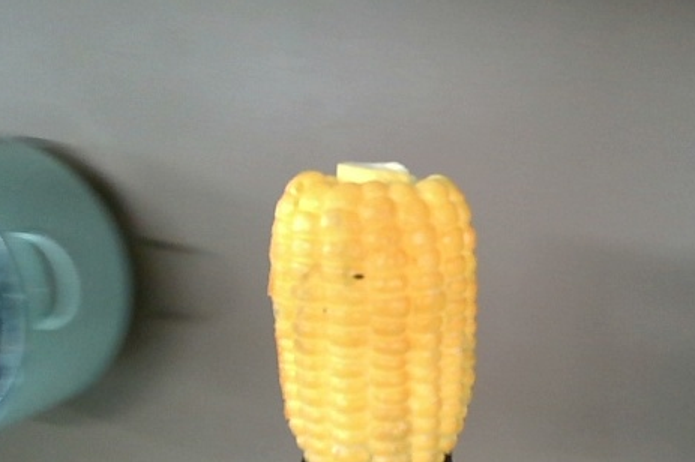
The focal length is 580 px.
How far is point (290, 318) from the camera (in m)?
0.12
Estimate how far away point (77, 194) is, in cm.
49.2
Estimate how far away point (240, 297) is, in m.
0.51
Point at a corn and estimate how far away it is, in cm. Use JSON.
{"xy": [373, 287], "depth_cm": 11.4}
